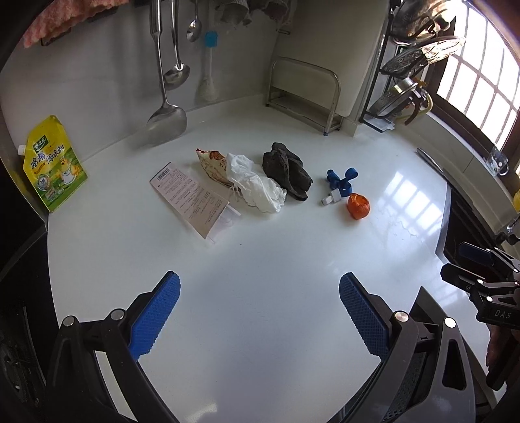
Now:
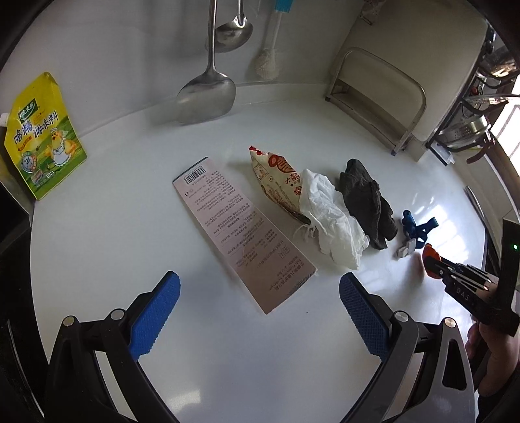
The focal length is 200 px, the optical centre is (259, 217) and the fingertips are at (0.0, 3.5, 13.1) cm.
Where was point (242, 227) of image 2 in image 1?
[192, 196]
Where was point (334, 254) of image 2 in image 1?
[257, 204]
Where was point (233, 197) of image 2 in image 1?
[186, 181]
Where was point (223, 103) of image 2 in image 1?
[179, 125]
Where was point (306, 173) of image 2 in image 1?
[229, 155]
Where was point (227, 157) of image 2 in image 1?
[184, 160]
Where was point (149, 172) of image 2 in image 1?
[133, 178]
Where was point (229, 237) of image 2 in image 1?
[185, 203]
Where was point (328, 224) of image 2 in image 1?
[245, 182]
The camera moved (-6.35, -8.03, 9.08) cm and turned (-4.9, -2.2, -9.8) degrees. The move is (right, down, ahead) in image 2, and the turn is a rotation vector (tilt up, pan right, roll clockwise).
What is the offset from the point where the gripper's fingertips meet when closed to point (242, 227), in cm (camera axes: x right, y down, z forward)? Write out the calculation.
Match in image 1: (192, 196)
Lens distortion: small
With the camera's turn undone = (192, 196) rotated by (4.9, 2.2, 9.8) degrees = (205, 168)
Shift in y = 168 - 227 = -59 px
Pixels from centre = 168 - 217 = -49 px
Depth = (focal length · move down - pixels from centre · move ahead) / shift = (200 · (-8.03) - (-49) · 9.08) / (-59) = (-1606 - (-444.92)) / (-59) = -1161.08 / (-59) = 19.7 cm
Right of the camera = (x - centre x) · depth / focal length = (242 - 259) · 19.7 / 200 = -1.7 cm
Down from the camera = (y - centre y) · depth / focal length = (227 - 217) · 19.7 / 200 = 1.0 cm
From the fingertips = (right, down, depth) - fingertips = (-1.7, 1.0, 19.7) - (0.0, 3.5, 13.1) = (-1.7, -2.5, 6.6) cm
Between the fingers? no
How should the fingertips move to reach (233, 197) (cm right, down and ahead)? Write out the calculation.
Match in image 1: (186, 181)
Lens distortion: too large to triangulate
Depth ≈ 20.3 cm
Right of the camera ≈ -2.8 cm
Down from the camera ≈ -2.0 cm
From the fingertips = (right, down, depth) - fingertips = (-2.8, -2.0, 20.3) - (0.0, 3.5, 13.1) = (-2.8, -5.5, 7.2) cm
Between the fingers? no
